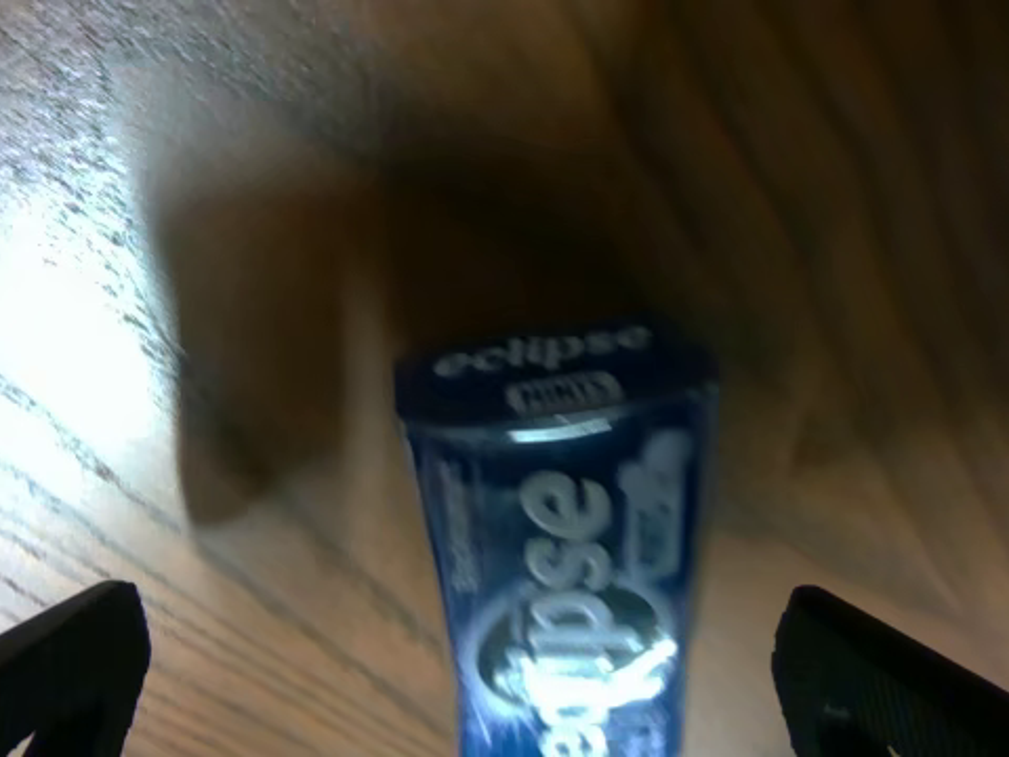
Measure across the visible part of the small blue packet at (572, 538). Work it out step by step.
Physical size ≈ 3.3 cm
Endpoints: (429, 538), (692, 538)
Size in pixels = 692 − 429 = 263 px
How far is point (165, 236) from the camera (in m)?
0.09
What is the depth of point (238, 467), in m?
0.10
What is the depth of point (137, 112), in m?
0.08
